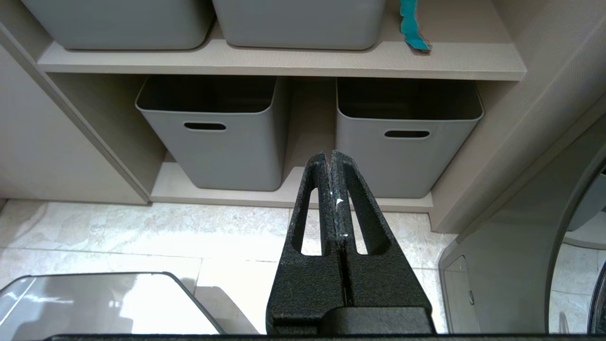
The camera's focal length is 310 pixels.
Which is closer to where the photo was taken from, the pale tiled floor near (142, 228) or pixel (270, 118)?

Pixel (270, 118).

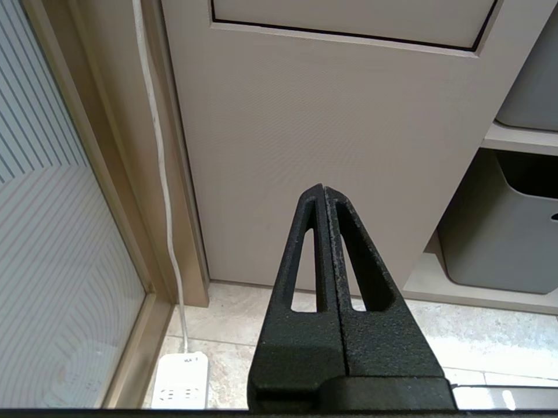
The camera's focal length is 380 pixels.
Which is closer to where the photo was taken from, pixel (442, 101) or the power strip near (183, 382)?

Pixel (442, 101).

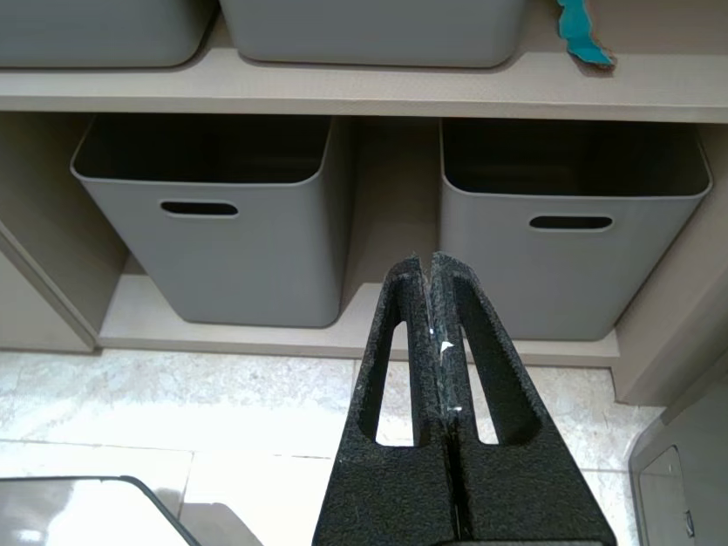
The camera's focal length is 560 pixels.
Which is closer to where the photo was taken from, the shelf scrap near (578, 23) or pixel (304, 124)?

The shelf scrap near (578, 23).

